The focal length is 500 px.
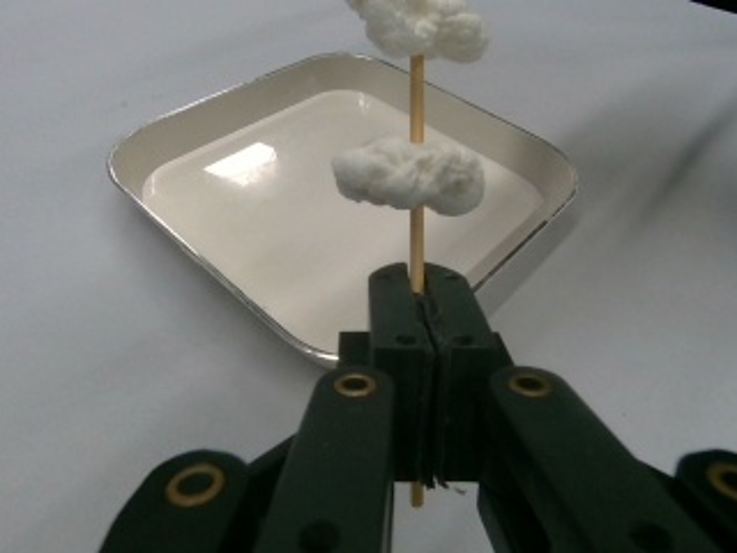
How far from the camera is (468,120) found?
0.239 meters

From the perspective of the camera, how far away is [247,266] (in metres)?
0.183

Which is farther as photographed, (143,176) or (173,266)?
(143,176)

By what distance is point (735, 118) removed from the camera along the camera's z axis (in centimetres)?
28.9

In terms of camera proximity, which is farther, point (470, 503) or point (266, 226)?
point (266, 226)

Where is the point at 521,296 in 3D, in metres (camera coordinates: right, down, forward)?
(0.057, 0.007, 0.187)

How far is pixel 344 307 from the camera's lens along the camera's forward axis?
6.86 inches

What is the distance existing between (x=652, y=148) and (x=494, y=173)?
9.8 centimetres

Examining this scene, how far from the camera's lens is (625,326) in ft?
0.594

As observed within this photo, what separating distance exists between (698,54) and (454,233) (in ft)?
0.903

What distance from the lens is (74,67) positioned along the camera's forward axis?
0.879 ft

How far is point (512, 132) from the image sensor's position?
228mm

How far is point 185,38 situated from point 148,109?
8.1cm

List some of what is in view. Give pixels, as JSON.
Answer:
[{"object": "skewer", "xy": [415, 220]}]

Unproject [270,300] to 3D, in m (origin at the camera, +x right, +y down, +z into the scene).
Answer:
(-0.034, 0.008, 0.174)

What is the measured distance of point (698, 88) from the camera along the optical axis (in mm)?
310

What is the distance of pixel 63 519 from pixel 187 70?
0.233 metres
